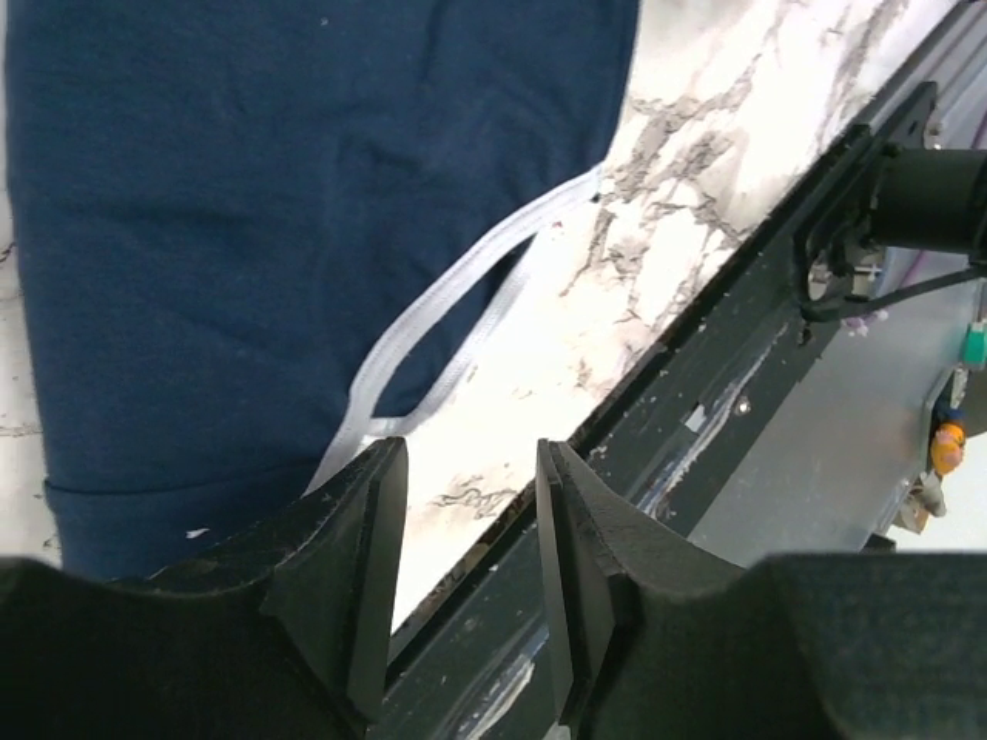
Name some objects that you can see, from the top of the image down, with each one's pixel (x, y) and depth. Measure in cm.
navy blue garment: [250, 235], 13.4 cm
orange toy: [947, 444], 73.0 cm

